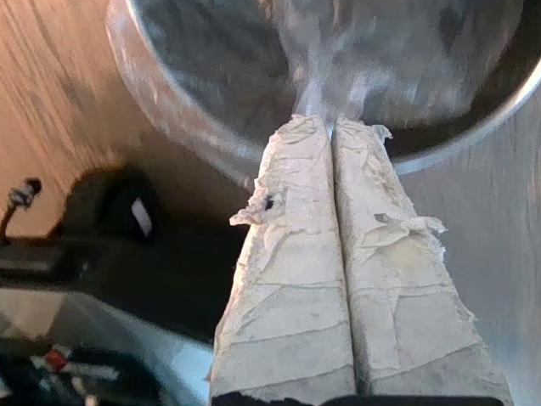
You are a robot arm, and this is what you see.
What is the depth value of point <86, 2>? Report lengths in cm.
63.8
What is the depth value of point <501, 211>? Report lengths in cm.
62.8
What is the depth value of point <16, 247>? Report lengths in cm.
67.2
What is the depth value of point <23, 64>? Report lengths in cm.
73.2
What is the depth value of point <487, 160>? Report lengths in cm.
59.3
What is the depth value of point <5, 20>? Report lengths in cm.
69.5
